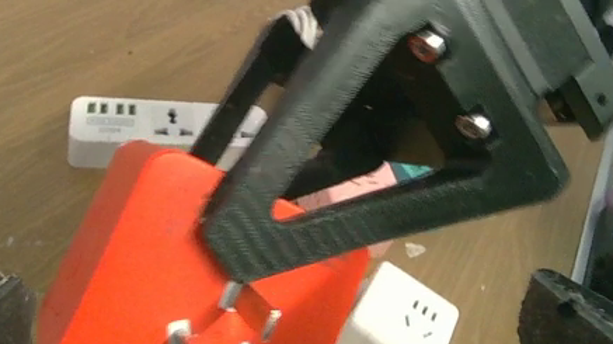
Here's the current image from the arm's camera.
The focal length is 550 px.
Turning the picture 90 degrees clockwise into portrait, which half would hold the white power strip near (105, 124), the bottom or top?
top

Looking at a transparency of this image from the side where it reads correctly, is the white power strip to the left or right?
left

